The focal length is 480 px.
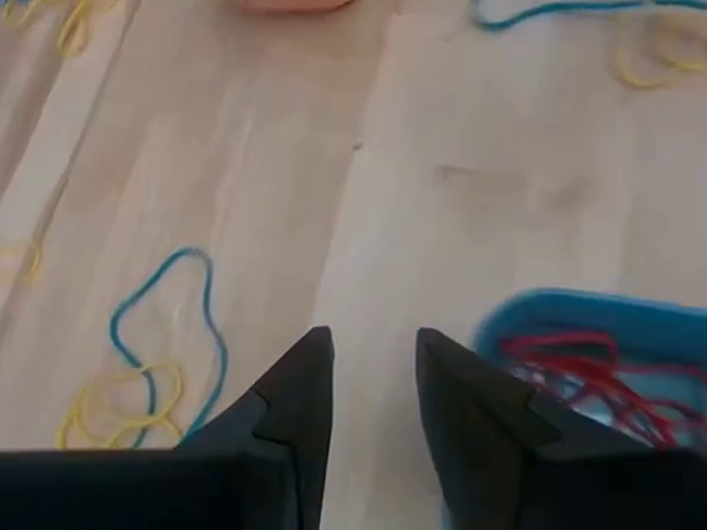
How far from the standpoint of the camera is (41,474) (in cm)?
3.3

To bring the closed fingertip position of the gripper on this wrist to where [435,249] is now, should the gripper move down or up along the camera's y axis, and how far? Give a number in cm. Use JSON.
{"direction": "up", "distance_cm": 2.7}

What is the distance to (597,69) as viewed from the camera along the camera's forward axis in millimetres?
261

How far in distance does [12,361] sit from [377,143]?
9.81 inches

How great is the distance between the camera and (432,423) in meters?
0.092

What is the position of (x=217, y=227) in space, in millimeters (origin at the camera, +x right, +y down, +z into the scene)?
(-79, -22, 272)

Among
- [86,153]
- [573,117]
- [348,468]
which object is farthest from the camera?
[86,153]

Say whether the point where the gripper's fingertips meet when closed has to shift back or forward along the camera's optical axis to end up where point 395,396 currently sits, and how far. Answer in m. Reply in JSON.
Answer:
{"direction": "forward", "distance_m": 0.118}

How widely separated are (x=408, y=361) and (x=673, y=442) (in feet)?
0.365

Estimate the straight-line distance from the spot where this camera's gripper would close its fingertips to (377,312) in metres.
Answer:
0.132

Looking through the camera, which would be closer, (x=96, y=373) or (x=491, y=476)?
(x=491, y=476)

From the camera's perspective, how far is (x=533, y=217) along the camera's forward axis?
24.2 centimetres

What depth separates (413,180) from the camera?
0.852 feet

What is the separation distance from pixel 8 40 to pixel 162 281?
26.0cm

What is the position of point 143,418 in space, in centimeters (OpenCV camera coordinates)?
(-11.1, 8.1, 24.5)

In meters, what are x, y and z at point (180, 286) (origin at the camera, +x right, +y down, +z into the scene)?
(-0.098, 0.012, 0.265)

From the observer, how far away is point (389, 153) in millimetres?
267

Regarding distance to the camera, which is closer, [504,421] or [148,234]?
[504,421]

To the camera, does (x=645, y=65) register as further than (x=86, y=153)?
No

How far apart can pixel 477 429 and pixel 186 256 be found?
0.755ft

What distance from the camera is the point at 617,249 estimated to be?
0.755 feet

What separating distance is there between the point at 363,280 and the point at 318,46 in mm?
156

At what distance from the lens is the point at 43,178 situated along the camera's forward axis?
307 mm

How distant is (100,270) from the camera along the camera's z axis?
0.277 m

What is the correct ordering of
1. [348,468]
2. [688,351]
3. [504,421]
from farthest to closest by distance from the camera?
1. [348,468]
2. [688,351]
3. [504,421]

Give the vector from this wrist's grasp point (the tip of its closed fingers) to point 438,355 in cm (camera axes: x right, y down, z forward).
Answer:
(1.2, -0.2, -1.8)

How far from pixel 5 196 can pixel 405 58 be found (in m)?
0.278
